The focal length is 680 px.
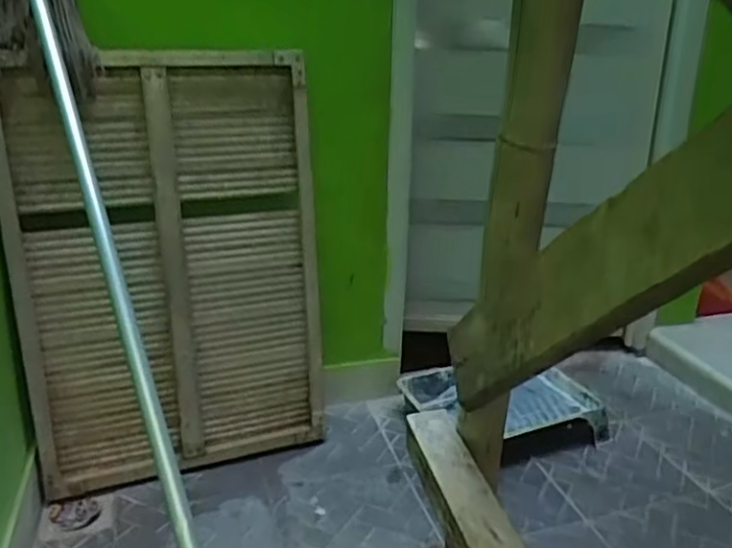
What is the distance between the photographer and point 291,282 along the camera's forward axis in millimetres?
1242

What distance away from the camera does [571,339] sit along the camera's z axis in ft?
1.757

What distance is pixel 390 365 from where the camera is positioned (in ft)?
4.725

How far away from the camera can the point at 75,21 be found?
1030mm

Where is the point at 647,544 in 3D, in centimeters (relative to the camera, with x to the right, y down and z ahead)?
(44.5, 42.9, 105.1)

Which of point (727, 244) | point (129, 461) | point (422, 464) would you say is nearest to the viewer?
point (727, 244)

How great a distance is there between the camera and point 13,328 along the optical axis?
1.090 meters

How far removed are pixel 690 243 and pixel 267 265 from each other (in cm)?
90.8

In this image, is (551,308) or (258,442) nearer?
(551,308)

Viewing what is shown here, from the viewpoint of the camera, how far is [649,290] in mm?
434

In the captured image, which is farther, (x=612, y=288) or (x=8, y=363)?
(x=8, y=363)

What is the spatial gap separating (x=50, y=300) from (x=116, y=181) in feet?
0.716

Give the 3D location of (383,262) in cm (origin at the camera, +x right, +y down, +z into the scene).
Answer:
(3.7, -2.3, 141.3)

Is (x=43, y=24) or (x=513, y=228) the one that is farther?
(x=43, y=24)

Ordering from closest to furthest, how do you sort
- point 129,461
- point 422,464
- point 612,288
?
point 612,288
point 422,464
point 129,461

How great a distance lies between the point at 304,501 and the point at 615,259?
848mm

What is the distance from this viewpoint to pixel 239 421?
126.0 cm

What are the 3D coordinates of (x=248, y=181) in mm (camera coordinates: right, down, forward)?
(-200, -159, 1178)

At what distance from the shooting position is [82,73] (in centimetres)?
103.2

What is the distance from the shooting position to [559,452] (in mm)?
1251

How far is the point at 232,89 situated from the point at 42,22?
12.29 inches

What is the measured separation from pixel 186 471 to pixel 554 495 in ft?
2.126

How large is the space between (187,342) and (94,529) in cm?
32.9
